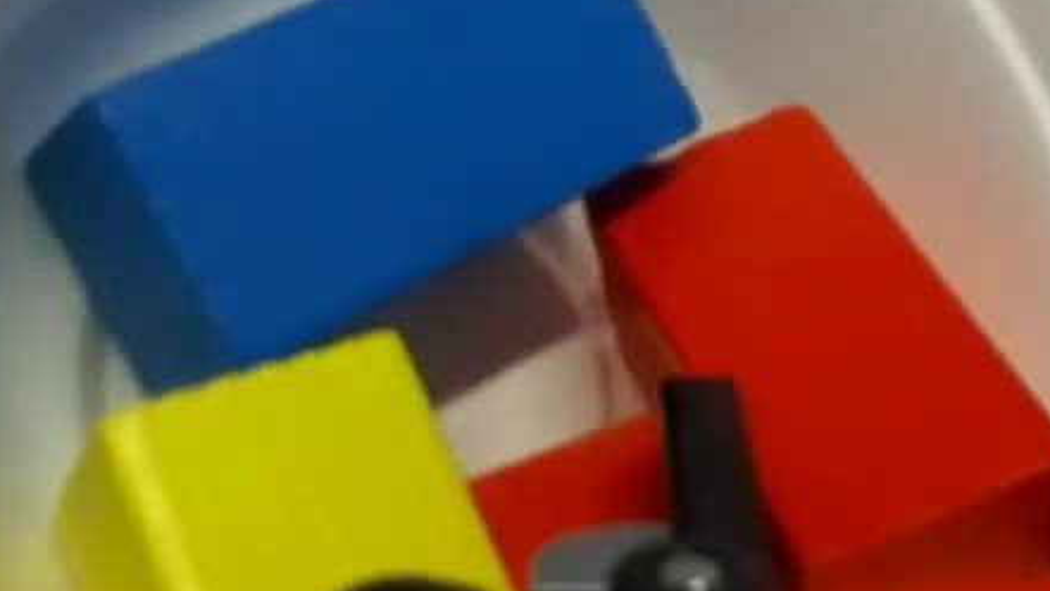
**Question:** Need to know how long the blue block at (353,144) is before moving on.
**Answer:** 6 cm

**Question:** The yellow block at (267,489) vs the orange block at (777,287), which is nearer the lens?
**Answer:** the yellow block

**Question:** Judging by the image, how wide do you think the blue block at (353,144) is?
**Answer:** 3 cm

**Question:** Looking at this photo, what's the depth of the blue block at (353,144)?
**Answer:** 17 cm

